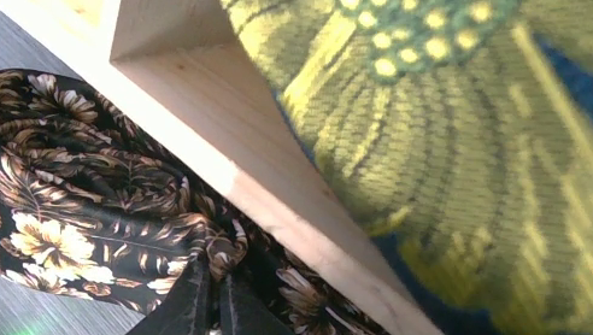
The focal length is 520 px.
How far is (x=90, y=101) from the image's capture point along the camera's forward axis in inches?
5.89

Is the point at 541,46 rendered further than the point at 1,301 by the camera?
No

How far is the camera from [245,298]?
110mm

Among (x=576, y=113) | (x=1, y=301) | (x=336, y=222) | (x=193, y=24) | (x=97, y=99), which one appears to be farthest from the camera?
(x=1, y=301)

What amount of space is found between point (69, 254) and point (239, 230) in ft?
0.151

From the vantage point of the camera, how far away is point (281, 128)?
8.7 centimetres

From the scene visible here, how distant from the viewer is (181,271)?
12.5 cm

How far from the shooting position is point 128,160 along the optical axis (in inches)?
5.34

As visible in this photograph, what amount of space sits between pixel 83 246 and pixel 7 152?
0.102 feet

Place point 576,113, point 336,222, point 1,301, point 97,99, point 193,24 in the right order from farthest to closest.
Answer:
1. point 1,301
2. point 97,99
3. point 193,24
4. point 336,222
5. point 576,113

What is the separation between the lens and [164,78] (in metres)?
0.085

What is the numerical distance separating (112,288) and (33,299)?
0.416 ft

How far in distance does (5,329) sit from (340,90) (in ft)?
0.935

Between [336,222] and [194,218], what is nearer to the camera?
[336,222]

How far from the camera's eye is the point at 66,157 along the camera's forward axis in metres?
0.131

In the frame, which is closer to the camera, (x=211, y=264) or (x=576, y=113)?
(x=576, y=113)

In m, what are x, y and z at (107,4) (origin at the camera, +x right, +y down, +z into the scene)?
(-0.029, -0.025, 0.079)

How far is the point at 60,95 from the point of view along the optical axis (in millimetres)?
149

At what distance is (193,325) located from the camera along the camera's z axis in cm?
9.3

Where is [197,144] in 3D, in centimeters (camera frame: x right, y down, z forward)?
(-1.5, -0.3, 7.6)

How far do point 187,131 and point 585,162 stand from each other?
5.5cm

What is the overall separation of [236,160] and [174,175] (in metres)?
0.065

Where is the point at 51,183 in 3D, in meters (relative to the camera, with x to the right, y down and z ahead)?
(-0.062, 0.004, 0.124)
